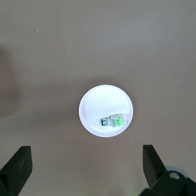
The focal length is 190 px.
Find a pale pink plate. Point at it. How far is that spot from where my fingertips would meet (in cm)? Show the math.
Where the fingertips would meet: at (87, 148), depth ≈ 16.4 cm
Pale pink plate: at (105, 101), depth ≈ 65.1 cm
Forward = object depth - fingertip depth = 65.1 - 16.4 = 48.7 cm
Right of the fingertips ≈ 3.1 cm
Down from the fingertips ≈ 1.6 cm
Total distance = sqrt(forward^2 + right^2 + down^2) = sqrt(48.7^2 + 3.1^2 + 1.6^2) = 48.8 cm
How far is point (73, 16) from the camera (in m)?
0.619
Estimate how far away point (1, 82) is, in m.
0.657
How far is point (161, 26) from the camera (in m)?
0.616
